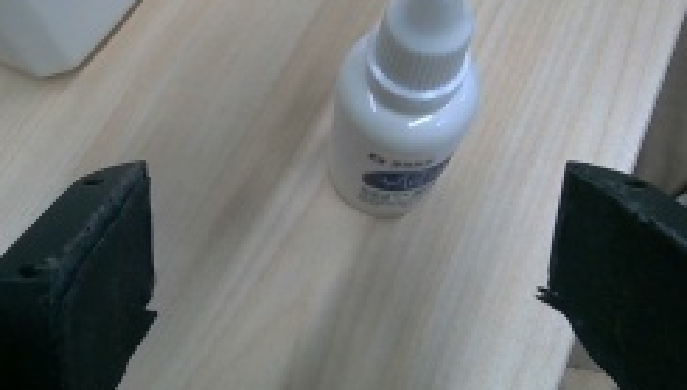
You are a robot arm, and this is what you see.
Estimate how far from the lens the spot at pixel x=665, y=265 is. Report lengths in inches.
about 3.1 inches
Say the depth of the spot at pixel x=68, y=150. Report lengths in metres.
about 0.173 metres
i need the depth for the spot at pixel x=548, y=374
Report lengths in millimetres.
about 166 millimetres
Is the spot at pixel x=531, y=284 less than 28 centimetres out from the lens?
yes
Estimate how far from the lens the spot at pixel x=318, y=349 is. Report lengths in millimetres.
about 162 millimetres
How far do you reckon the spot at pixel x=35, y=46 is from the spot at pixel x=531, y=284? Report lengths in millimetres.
about 149 millimetres
